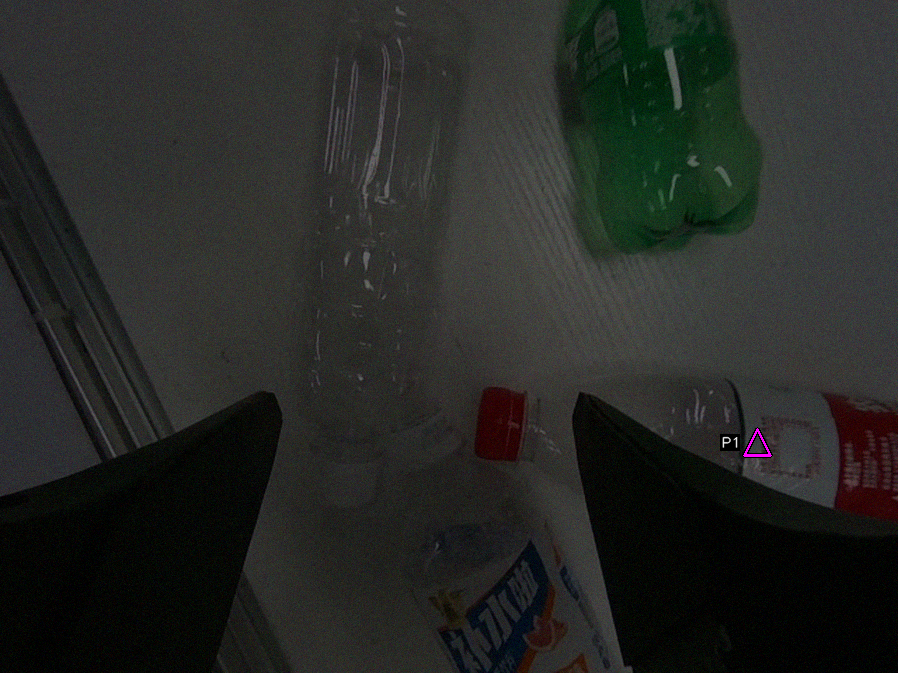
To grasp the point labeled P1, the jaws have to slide right.
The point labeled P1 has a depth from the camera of 208 mm.
